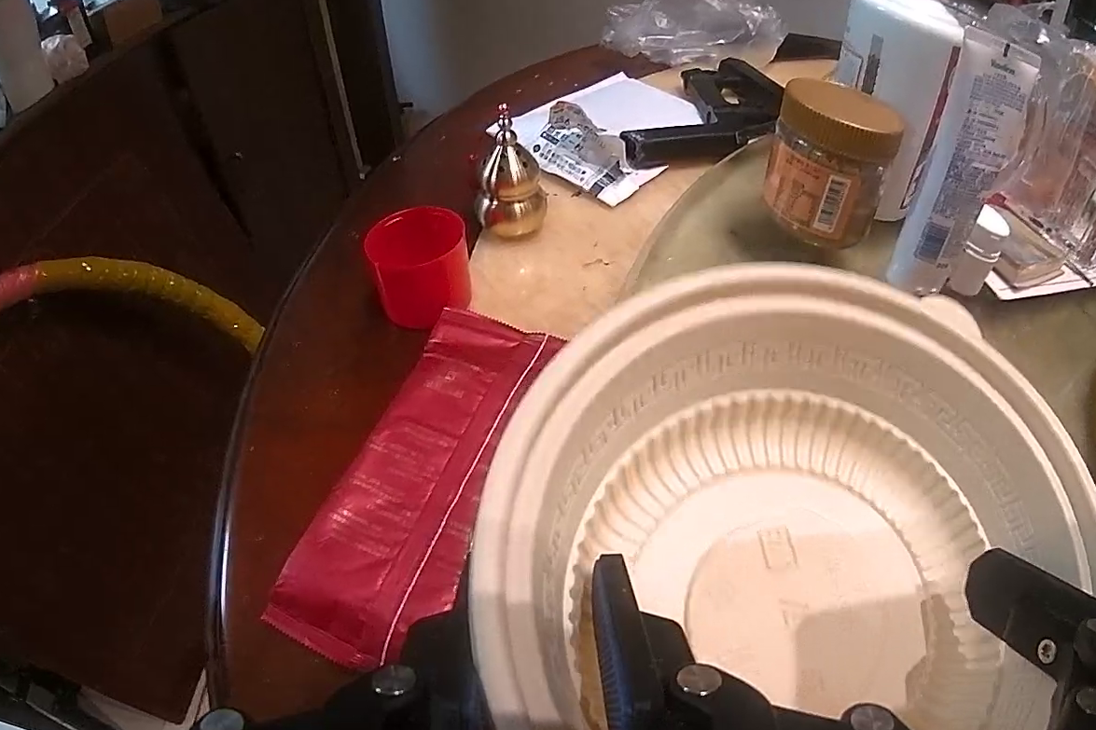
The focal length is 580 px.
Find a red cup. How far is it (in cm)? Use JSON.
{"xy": [418, 267], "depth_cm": 27.1}
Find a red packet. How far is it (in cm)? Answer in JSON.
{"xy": [399, 500], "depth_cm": 22.6}
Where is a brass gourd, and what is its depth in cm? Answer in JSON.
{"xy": [513, 183], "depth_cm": 31.6}
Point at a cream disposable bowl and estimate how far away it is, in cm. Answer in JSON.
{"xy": [810, 462], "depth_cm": 14.7}
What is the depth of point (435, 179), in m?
0.390
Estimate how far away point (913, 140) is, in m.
0.257
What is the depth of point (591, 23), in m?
1.262
